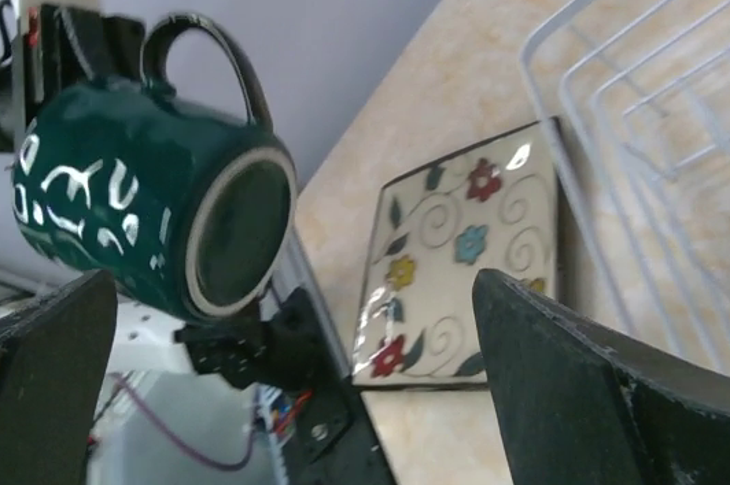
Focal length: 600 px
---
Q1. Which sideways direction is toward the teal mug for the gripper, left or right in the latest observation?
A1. left

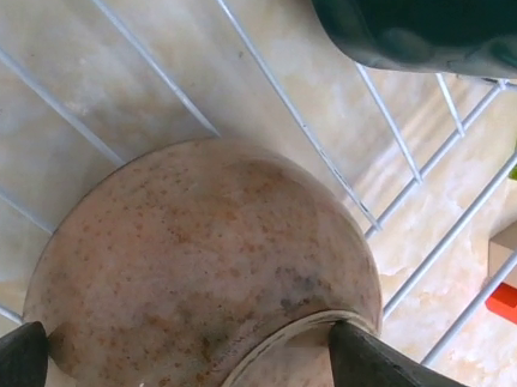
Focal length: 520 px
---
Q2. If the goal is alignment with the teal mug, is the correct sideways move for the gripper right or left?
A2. right

